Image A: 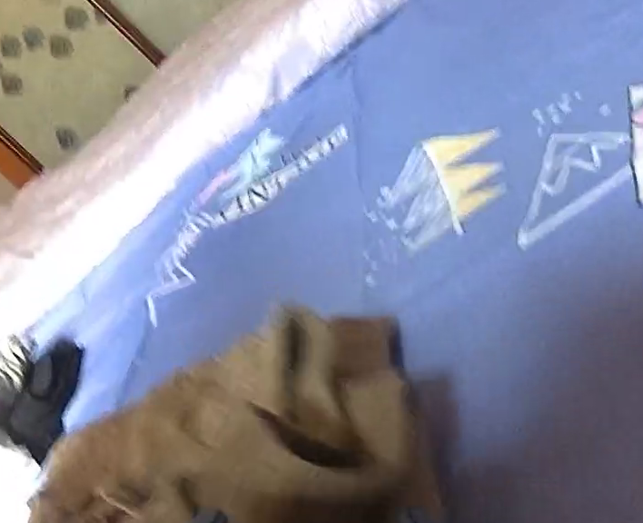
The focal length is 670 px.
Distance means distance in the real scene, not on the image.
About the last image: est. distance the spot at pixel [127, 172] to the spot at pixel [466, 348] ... 86.7cm
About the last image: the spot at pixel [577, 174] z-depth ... 33.8cm
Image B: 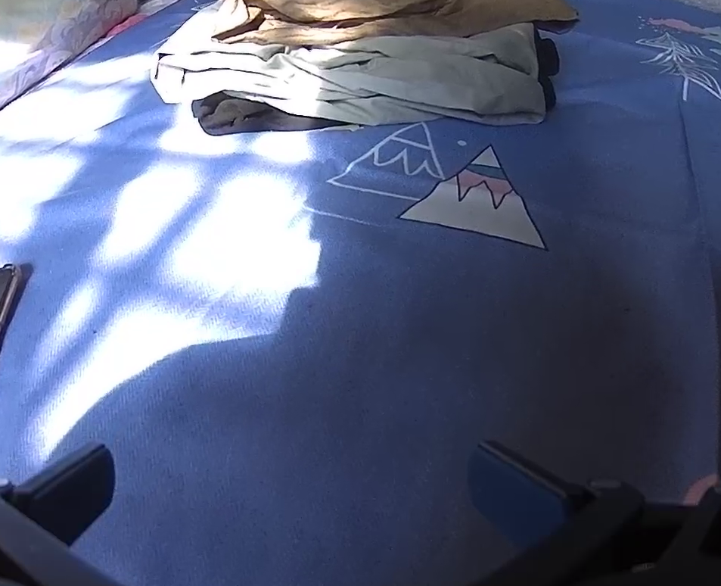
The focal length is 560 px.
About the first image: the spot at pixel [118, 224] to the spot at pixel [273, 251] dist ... 54.5cm
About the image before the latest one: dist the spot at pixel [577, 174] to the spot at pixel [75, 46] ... 240.0cm
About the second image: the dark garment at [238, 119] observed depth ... 43.9cm
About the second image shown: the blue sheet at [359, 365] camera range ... 25.7cm
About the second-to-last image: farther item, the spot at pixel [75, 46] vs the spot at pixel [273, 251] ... the spot at pixel [75, 46]
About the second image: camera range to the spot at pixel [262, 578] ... 18.5cm
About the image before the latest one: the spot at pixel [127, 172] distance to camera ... 106.0cm
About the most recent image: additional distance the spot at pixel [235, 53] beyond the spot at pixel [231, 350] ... 13.1cm
